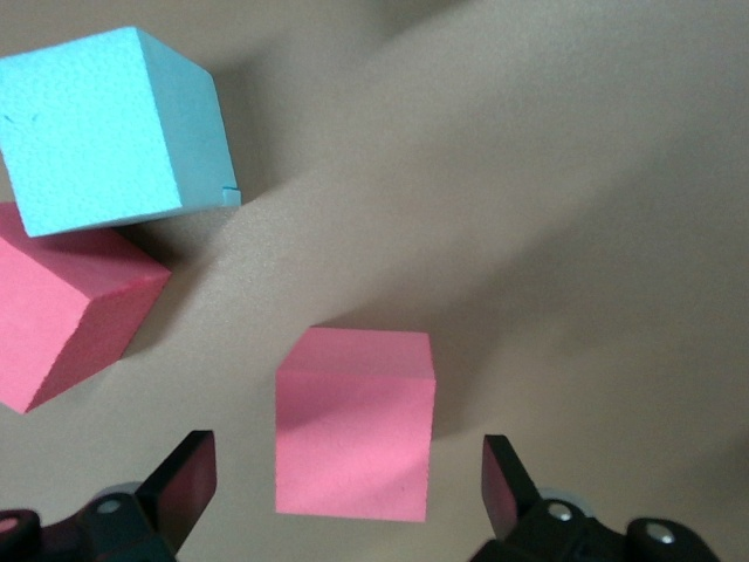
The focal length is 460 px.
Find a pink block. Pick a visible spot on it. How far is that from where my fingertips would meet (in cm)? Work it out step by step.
Where the fingertips would meet: pixel (349, 457), depth ~ 16.4 cm
Pink block: pixel (355, 389), depth ~ 16.8 cm
Forward = object depth - fingertip depth = 16.8 - 16.4 = 0.4 cm
Right of the fingertips ~ 0.2 cm
Down from the fingertips ~ -2.4 cm
Distance = sqrt(forward**2 + right**2 + down**2) = sqrt(0.4**2 + 0.2**2 + (-2.4)**2) = 2.4 cm
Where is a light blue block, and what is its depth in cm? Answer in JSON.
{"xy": [112, 137], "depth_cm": 15.2}
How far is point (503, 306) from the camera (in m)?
0.218
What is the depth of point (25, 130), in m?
0.153
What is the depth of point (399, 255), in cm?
21.6
